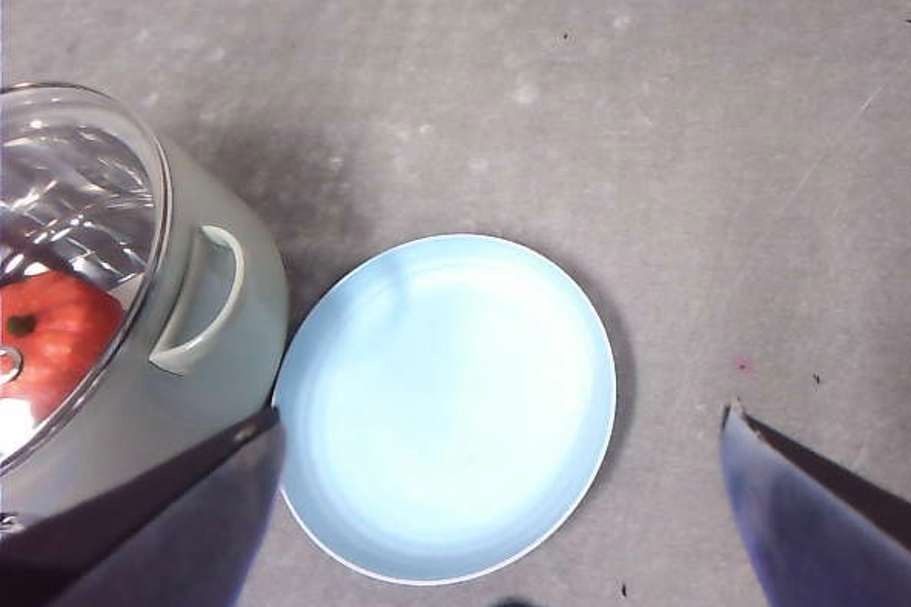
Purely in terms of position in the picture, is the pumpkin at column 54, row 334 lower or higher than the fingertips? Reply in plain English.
In the picture, the pumpkin at column 54, row 334 appears higher than the fingertips.
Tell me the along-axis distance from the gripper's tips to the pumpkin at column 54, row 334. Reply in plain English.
Ignoring sideways offset, the pumpkin at column 54, row 334 is ahead of the fingertips along the gripper's pointing direction by 21.3 centimetres.
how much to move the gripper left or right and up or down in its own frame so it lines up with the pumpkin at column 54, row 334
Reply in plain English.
In the gripper's own frame, pointing the fingers straight at the pumpkin at column 54, row 334 calls for a shift of 23.2 centimetres to the left and 7.8 centimetres down.
